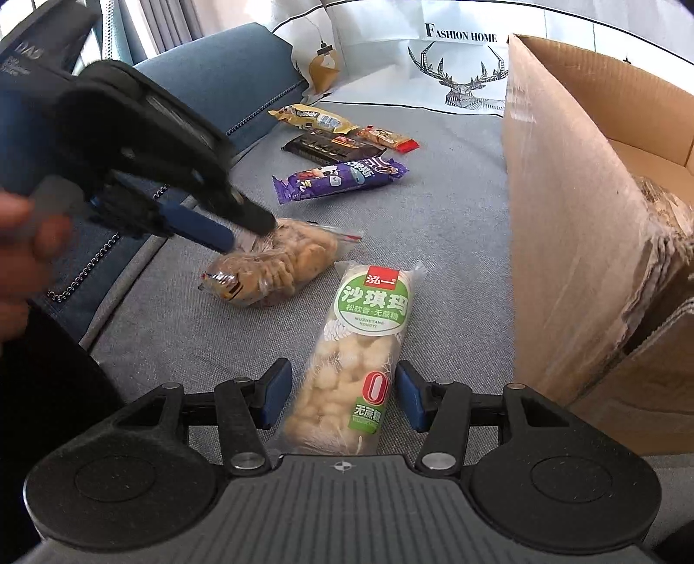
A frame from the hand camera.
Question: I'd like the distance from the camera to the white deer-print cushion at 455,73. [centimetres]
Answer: 44.8 centimetres

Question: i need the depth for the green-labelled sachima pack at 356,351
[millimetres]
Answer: 129 millimetres

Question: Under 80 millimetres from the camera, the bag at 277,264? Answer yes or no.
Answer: no

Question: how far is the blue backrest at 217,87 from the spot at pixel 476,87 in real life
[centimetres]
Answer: 39.9 centimetres

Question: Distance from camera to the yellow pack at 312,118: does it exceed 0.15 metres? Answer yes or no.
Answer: yes

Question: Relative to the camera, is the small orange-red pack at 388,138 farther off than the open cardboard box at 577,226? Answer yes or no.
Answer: yes

